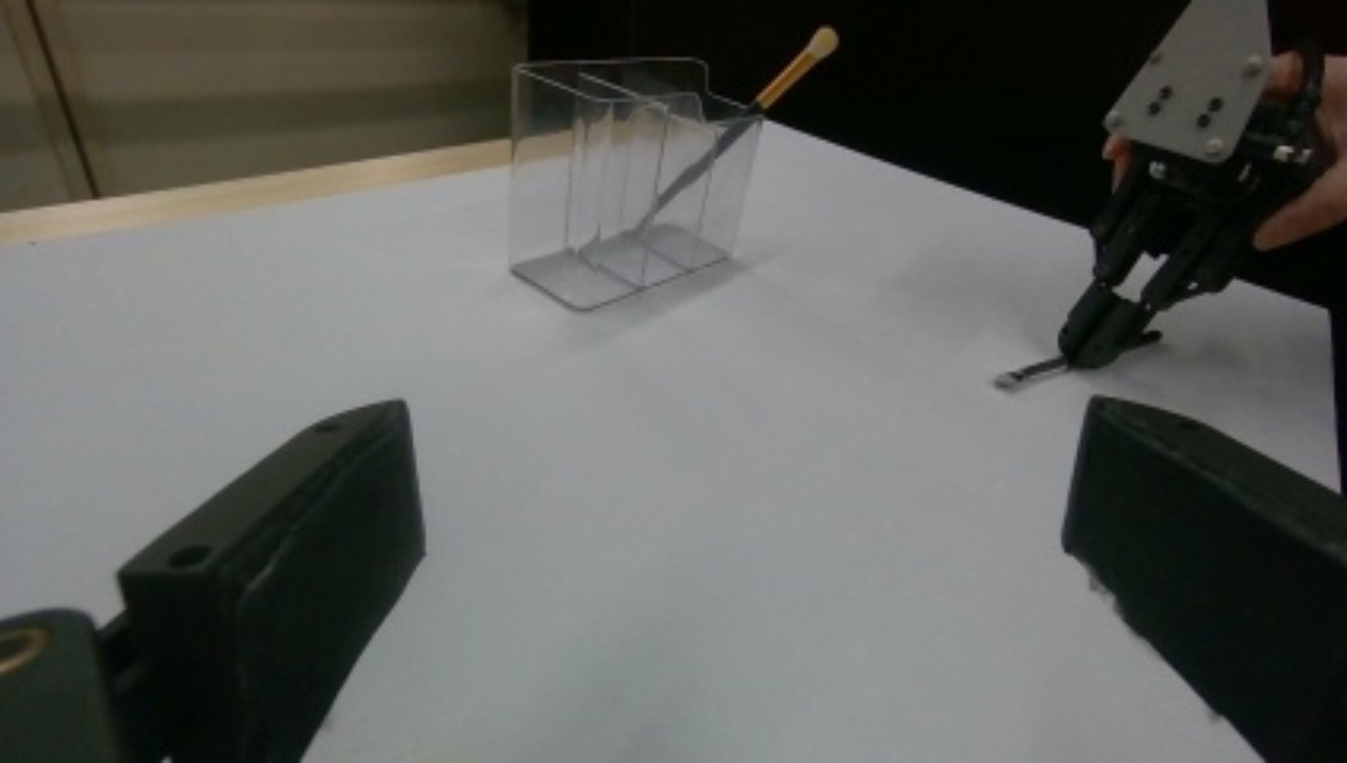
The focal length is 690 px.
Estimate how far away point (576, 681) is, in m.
0.181
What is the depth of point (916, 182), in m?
0.615
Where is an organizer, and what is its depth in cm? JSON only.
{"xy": [633, 147], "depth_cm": 30.7}
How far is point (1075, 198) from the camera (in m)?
0.789
